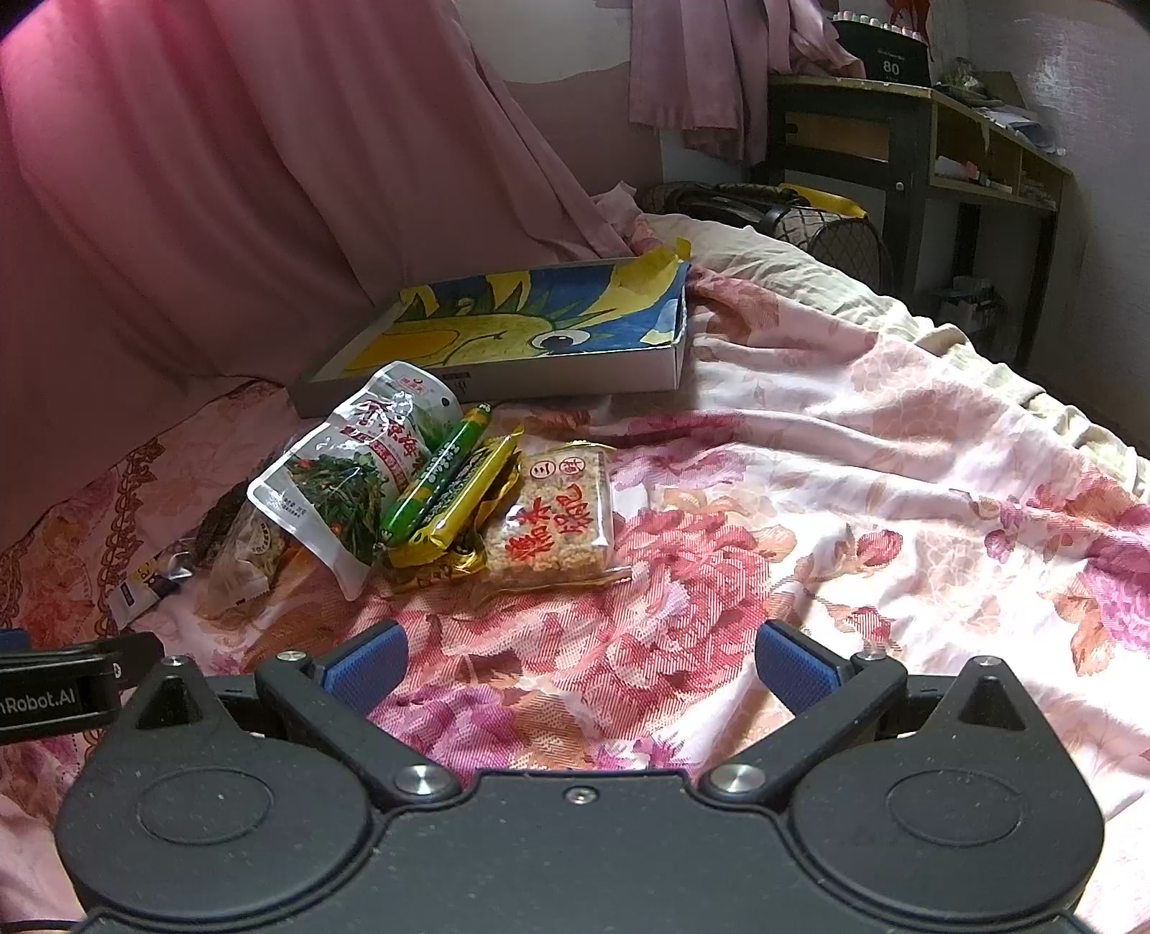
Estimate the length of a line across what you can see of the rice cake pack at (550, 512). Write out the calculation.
True size ~ 6.4 cm
Opposite edges: (499, 517), (610, 507)
Size in the image = sqrt((610 - 499)**2 + (517 - 507)**2) = 111 px
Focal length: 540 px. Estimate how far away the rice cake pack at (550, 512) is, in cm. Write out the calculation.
Distance = focal length * true size / size in the image = 540 * 6.4 / 111 = 31.1 cm
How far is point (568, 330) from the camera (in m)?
0.50
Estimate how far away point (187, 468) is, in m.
0.40
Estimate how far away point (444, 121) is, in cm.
52.1
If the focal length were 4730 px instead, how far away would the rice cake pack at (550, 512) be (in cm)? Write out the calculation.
Distance = focal length * true size / size in the image = 4730 * 6.4 / 111 = 272.7 cm
